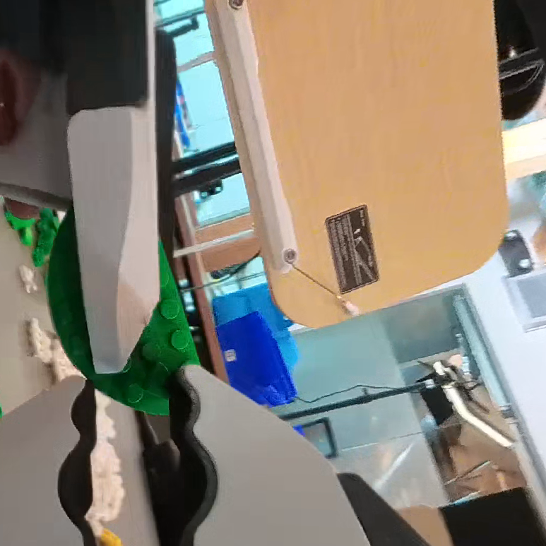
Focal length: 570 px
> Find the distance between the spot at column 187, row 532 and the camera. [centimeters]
The camera sees the spot at column 187, row 532 at a depth of 7.6 centimeters.
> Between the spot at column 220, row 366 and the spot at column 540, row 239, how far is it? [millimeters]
A string stretched from the spot at column 540, row 239 to the spot at column 220, row 366 would measure 3117 millimeters.
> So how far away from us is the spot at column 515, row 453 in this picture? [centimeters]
Seen from the camera, the spot at column 515, row 453 lies at a depth of 396.4 centimeters.
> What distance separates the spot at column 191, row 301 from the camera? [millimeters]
The distance between the lens and the spot at column 191, row 301 is 2109 millimeters.
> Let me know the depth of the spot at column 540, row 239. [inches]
From the lens, the spot at column 540, row 239 is about 171.0 inches away.
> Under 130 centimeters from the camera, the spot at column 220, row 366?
No.
